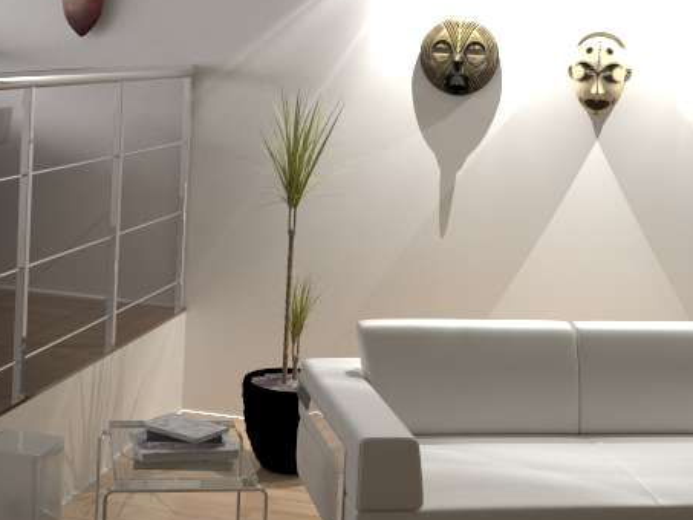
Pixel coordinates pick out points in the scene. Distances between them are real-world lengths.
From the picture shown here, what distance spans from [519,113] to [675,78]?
2.02 ft

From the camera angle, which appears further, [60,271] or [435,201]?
[60,271]

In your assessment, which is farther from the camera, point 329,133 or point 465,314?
point 465,314

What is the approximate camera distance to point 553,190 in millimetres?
5380

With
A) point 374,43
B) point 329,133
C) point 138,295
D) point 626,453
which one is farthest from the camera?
point 138,295

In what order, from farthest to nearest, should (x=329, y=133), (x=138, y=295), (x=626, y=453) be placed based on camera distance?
1. (x=138, y=295)
2. (x=329, y=133)
3. (x=626, y=453)

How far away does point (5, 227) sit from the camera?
5.94 m

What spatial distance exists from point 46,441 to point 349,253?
205 centimetres

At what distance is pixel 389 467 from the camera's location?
3.73 metres

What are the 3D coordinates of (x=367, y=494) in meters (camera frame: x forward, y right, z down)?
(3.74, 0.06, 0.63)

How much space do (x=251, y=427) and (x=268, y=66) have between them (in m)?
1.50

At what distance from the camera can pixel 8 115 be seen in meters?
5.43

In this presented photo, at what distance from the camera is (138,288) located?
5.84 meters

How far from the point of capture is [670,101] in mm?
5225

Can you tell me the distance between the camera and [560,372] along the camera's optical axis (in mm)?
4487

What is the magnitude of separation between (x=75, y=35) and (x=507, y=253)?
6.79 ft

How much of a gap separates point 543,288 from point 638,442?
112cm

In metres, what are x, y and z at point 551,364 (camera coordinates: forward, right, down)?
(4.48, 0.67, 0.33)

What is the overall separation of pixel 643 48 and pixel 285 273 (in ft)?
5.67

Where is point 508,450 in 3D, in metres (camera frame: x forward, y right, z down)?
(4.27, 0.50, 0.58)

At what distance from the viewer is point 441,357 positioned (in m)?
4.40

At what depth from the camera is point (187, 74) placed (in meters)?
5.53
